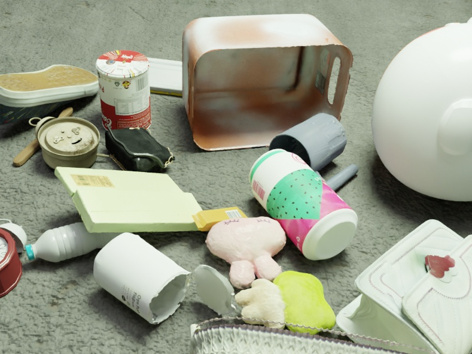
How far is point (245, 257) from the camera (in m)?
0.704
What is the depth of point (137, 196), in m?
0.746
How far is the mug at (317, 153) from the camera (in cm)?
87.7
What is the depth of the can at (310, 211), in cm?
77.5
